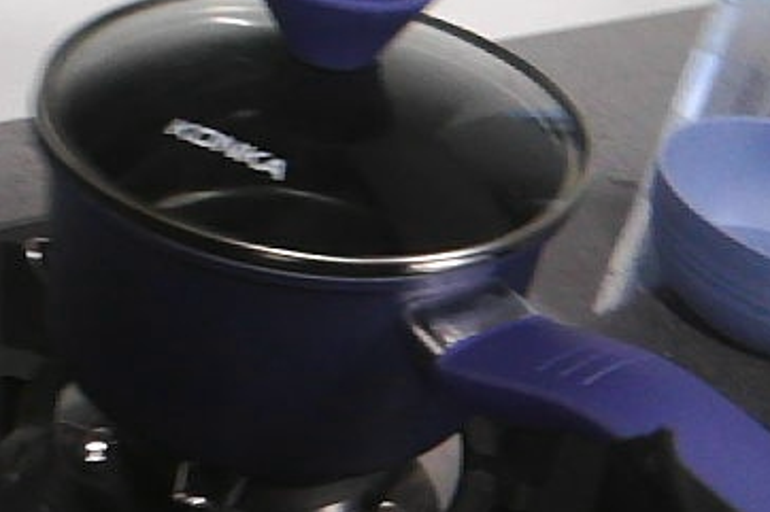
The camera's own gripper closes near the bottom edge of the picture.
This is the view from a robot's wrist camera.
From the end effector fingertips to the pot at (256,328) it is 15 cm.
